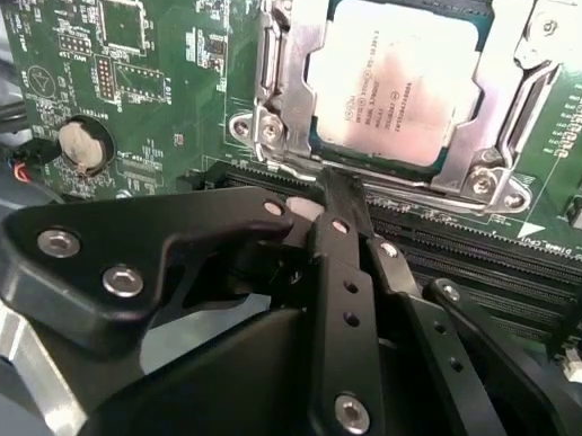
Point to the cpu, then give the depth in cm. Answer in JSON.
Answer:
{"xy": [397, 85], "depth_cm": 12.7}

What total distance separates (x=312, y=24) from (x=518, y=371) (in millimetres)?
104

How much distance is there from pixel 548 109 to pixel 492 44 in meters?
0.028

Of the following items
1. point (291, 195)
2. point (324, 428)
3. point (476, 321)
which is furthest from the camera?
point (291, 195)

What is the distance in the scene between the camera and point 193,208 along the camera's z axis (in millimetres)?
99

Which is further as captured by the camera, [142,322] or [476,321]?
[476,321]

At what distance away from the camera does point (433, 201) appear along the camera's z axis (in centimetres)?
14.9

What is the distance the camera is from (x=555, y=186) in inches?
5.34

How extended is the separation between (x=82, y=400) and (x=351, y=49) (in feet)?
0.351

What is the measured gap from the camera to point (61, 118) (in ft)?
0.608

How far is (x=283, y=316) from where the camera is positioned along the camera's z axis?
8.9cm

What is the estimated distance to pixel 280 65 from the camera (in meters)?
0.137

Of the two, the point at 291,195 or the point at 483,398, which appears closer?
the point at 483,398

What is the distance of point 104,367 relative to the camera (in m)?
0.071

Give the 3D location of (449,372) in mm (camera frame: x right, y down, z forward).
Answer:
(30, 29, 82)

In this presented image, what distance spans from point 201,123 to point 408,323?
107 mm

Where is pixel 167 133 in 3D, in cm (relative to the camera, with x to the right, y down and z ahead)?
(-4.7, -3.2, 17.2)

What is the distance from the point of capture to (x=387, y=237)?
0.163 meters
